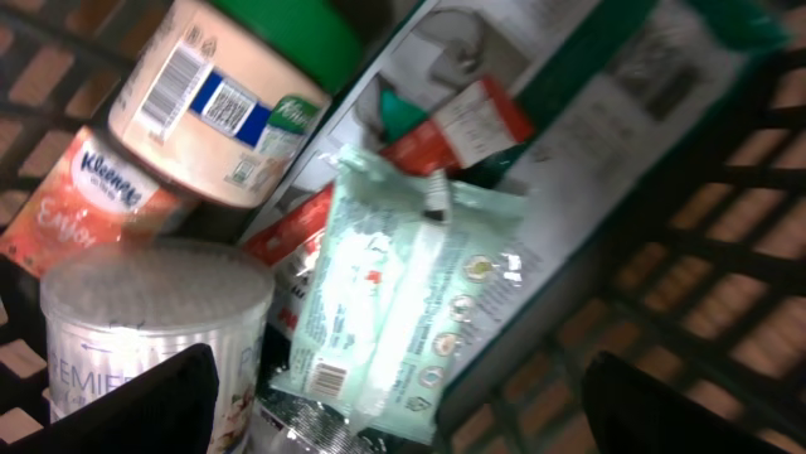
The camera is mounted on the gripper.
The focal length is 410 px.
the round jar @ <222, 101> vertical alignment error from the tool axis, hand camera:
Up 49 millimeters
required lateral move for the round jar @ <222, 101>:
Left
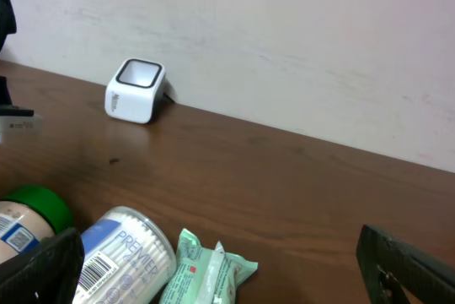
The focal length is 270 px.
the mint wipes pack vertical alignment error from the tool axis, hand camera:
Down 125 millimeters
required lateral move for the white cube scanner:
Left
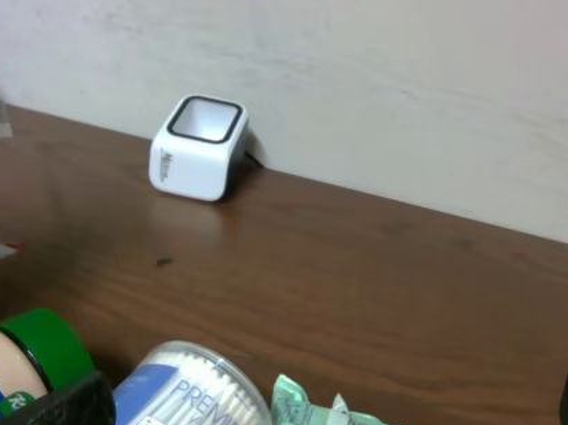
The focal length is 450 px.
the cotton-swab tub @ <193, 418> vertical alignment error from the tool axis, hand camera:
Down 77 millimeters
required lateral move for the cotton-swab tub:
Left
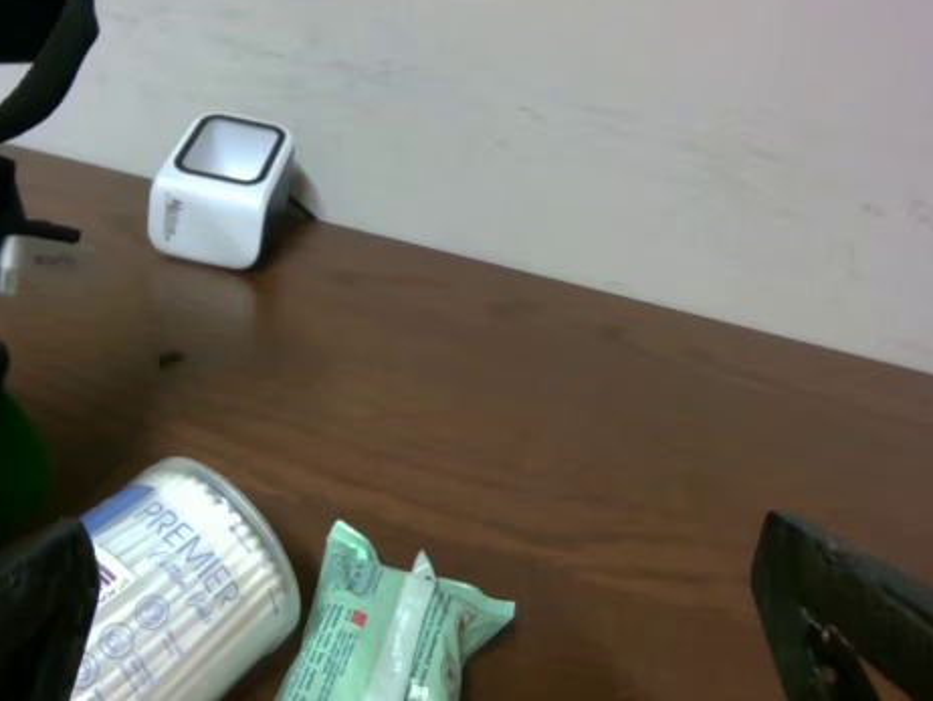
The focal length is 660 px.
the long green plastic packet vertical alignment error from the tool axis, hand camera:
Down 123 millimeters
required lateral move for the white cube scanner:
Left
